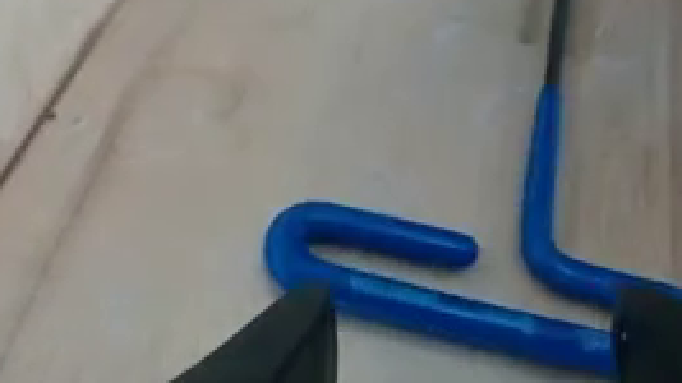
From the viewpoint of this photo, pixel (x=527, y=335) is 12.4 cm away.
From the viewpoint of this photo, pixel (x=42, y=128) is 13.9 cm away.
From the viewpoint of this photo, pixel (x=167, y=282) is 12.6 cm away.
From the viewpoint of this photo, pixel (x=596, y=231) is 14.0 cm away.
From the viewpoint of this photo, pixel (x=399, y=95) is 15.2 cm away.
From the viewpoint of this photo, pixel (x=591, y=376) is 12.4 cm away.
